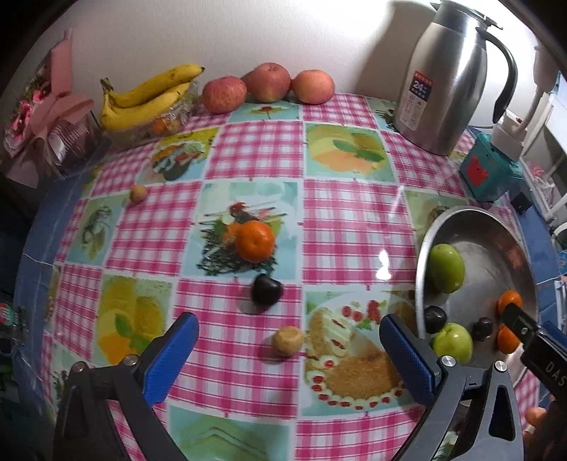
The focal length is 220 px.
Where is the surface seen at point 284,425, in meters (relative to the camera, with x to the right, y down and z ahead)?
(-0.003, 0.151, 0.142)

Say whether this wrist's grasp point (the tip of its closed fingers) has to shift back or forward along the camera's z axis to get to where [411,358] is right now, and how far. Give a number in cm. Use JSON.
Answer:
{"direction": "back", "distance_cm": 5.8}

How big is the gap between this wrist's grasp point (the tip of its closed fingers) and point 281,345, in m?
0.046

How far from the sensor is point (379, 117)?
0.307m

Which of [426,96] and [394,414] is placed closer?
[394,414]

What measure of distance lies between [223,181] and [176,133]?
0.175 m

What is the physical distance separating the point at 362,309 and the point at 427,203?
16.4cm

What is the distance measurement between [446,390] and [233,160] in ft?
0.972

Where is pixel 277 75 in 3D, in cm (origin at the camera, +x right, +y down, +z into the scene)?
(-1.7, -29.4, 28.1)

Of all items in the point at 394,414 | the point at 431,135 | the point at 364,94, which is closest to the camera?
the point at 394,414

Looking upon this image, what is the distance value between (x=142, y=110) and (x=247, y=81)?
7.49 inches

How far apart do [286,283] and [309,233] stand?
5.5cm

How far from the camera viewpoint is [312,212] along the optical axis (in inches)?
8.87

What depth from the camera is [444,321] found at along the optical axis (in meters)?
0.154

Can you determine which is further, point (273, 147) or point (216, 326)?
point (273, 147)

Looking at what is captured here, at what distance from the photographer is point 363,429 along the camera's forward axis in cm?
13.6

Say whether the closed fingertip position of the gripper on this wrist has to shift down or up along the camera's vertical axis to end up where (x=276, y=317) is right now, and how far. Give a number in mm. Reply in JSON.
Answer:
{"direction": "down", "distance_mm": 25}

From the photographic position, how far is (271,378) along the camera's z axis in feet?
0.532

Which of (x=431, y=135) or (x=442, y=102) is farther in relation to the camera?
(x=431, y=135)

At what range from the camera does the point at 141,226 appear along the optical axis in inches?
8.99

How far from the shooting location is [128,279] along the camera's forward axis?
0.200 m

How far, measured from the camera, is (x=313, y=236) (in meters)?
0.214

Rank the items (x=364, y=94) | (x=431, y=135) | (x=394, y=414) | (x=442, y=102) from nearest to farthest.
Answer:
(x=394, y=414) → (x=442, y=102) → (x=431, y=135) → (x=364, y=94)

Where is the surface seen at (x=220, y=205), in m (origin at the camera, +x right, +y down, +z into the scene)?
(-0.075, -0.049, 0.234)

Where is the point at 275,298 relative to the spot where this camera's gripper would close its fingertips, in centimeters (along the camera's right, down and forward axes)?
(-0.9, 0.5, 4.6)

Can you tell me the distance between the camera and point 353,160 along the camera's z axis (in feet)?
0.838

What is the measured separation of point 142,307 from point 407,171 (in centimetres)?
36.2
